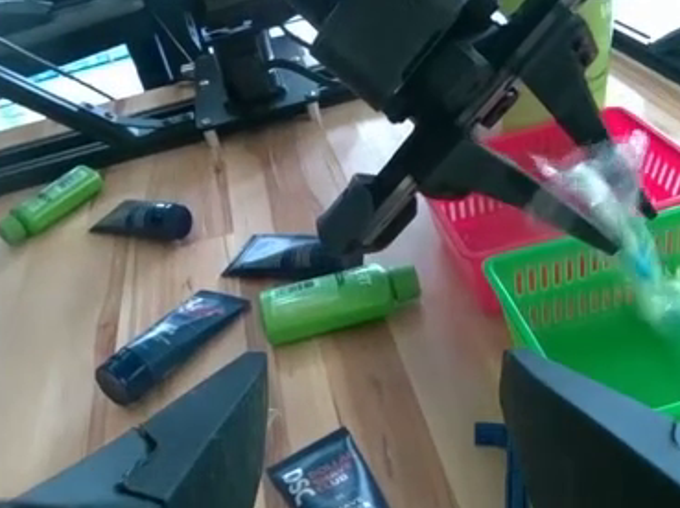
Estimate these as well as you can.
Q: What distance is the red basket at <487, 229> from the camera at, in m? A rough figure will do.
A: 0.41 m.
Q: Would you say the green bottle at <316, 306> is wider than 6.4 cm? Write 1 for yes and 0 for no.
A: 0
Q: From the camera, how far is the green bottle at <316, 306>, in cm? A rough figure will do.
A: Approximately 35 cm.
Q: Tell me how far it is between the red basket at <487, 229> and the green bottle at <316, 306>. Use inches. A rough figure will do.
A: roughly 5 in
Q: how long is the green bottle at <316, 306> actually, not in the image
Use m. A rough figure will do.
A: Best guess, 0.10 m.
